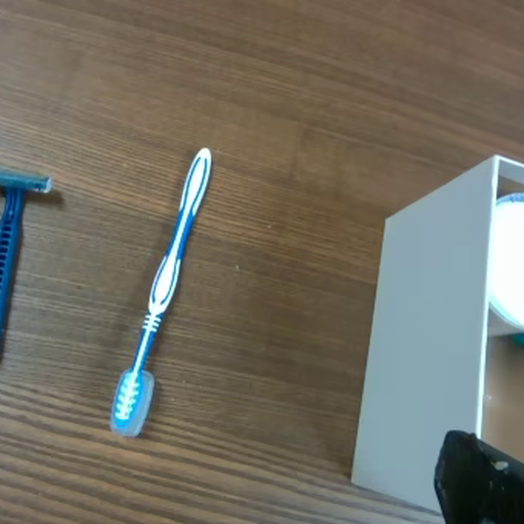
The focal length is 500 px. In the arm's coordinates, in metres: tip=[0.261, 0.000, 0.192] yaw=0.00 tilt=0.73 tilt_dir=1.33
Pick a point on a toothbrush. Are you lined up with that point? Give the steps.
Toothbrush: at (134, 387)
Going straight down, the gripper lands at: (126, 422)
Error right in the picture ≈ 0.004 m
Error up in the picture ≈ 0.019 m
Picture right, in the arm's axes = (cos(yaw), sin(yaw)) = (cos(0.00), sin(0.00)) = (1.000, 0.000)
Picture up, in the arm's axes = (-sin(yaw), cos(yaw)) = (0.000, 1.000)
Move = error right × picture right + error up × picture up = 0.004 × (1.000, 0.000) + 0.019 × (0.000, 1.000) = (0.004, 0.019) m
Goal = tip + move = (0.261, 0.000) + (0.004, 0.019) = (0.265, 0.019) m
Length of the move = √(0.004² + 0.019²) = 0.019 m
Lined up (within 0.02 m)? 0.019 < 0.02, so yes
